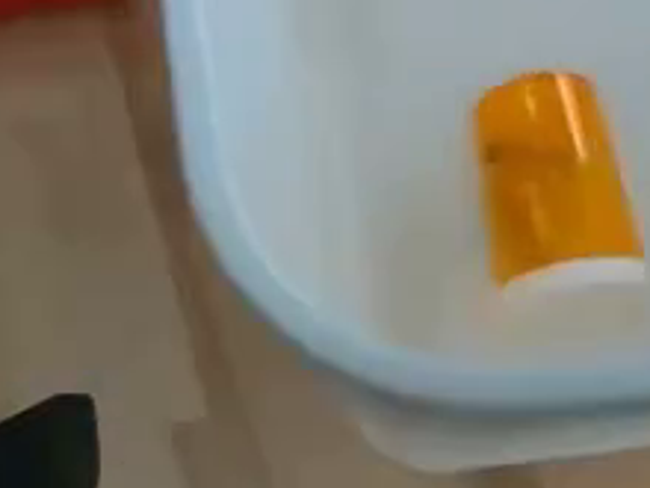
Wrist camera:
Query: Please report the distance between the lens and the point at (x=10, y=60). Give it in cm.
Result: About 32.3 cm.
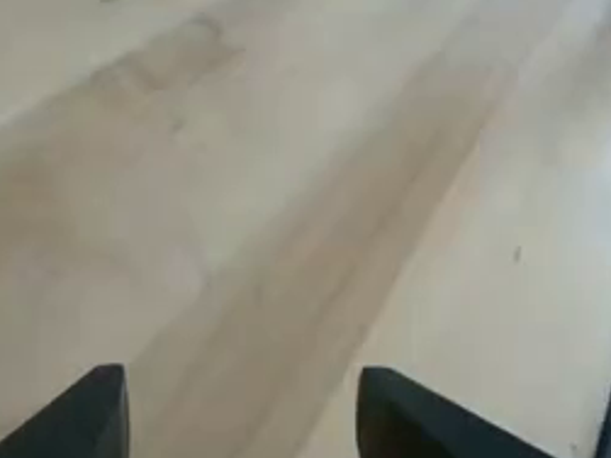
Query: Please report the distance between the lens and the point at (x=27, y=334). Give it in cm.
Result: About 12.1 cm.
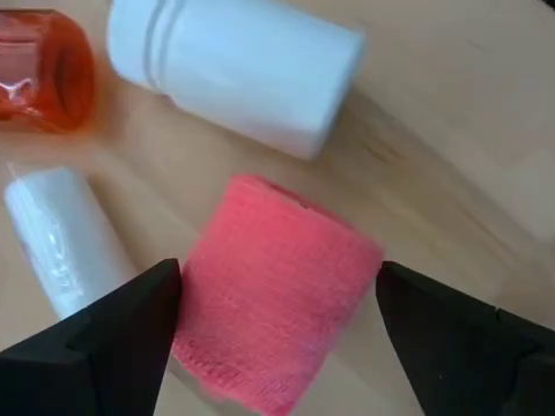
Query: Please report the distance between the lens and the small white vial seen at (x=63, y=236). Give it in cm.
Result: About 14.2 cm.
